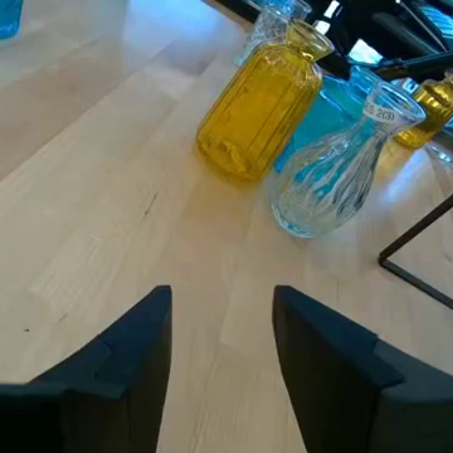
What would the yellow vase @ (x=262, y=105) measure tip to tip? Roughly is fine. 109 millimetres
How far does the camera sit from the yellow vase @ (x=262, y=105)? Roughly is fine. 278 millimetres
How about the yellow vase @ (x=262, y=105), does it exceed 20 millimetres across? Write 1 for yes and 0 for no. 1
